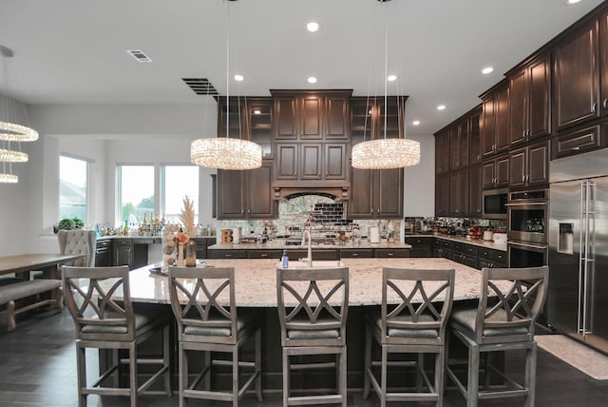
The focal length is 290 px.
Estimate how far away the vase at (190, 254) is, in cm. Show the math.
Endpoints: (190, 238), (190, 267)
True span ≈ 24.5 cm
Apparent span = 267 - 238 = 29 px
Distance from the camera = focal length · true span / apparent span = 290 · 24.5 / 29 = 245.0 cm
